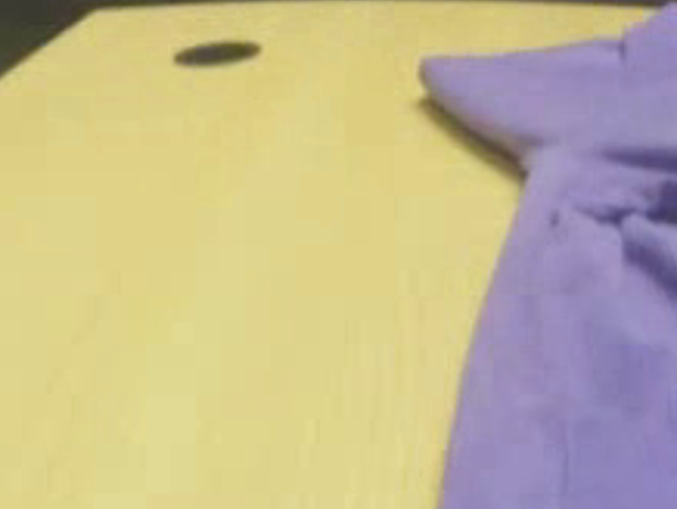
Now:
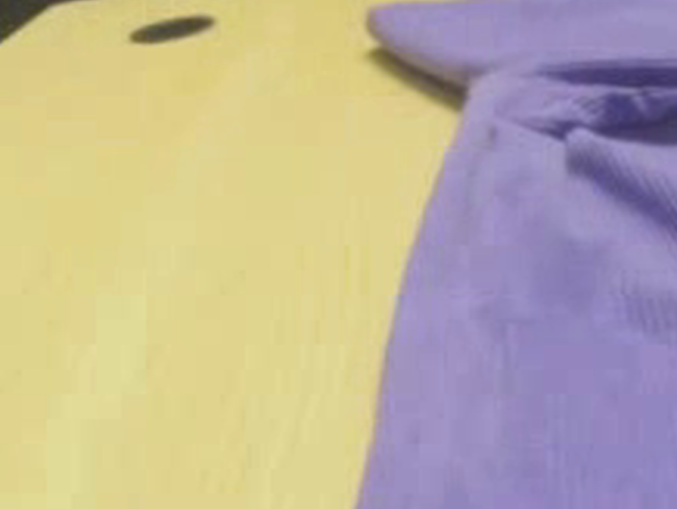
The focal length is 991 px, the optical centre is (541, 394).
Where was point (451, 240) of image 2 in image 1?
[512, 334]
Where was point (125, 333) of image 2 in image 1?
[178, 399]
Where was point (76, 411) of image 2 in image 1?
[130, 480]
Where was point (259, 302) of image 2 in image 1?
[314, 377]
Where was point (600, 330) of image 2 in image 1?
[654, 437]
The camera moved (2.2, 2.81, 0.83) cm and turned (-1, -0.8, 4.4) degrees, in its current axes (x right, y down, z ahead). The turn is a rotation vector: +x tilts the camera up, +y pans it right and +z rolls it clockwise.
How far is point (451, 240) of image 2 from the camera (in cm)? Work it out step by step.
Same point in image 1: (512, 334)
Lens distortion: too large to triangulate
Depth ≈ 32.5 cm
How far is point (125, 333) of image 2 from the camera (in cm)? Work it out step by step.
Same point in image 1: (178, 399)
Lens distortion: too large to triangulate
Depth ≈ 30.8 cm
